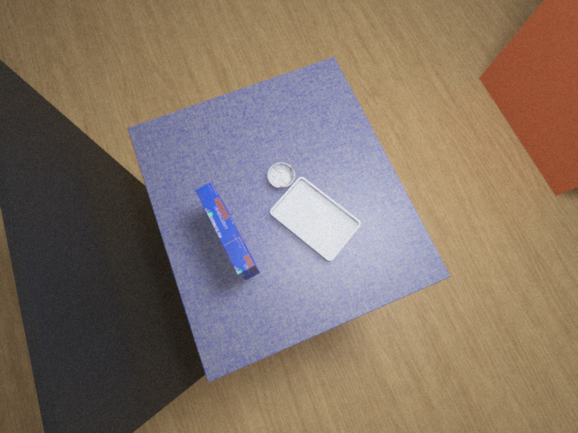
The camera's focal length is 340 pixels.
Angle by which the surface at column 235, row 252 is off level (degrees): 0°
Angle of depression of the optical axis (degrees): 75°
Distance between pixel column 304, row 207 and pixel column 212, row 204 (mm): 269 mm
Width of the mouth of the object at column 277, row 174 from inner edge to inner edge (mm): 71 mm
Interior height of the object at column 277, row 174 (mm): 20 mm
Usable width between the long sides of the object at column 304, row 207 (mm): 129 mm
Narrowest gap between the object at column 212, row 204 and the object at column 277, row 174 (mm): 137 mm
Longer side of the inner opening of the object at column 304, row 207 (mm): 202 mm
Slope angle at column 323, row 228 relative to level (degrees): 0°
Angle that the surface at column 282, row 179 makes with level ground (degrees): 2°
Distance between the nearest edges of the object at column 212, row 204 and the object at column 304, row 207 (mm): 97 mm
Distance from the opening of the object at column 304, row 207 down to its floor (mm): 16 mm
